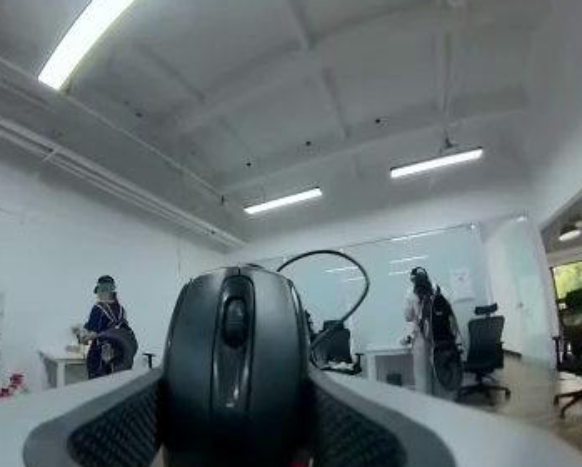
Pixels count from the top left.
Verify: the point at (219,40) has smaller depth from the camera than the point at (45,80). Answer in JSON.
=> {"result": false}
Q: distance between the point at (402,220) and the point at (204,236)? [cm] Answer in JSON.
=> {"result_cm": 350}
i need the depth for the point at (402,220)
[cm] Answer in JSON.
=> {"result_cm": 404}
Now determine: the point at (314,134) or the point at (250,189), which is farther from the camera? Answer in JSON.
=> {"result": "point at (250,189)"}
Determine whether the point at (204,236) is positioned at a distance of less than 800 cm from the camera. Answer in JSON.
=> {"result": true}
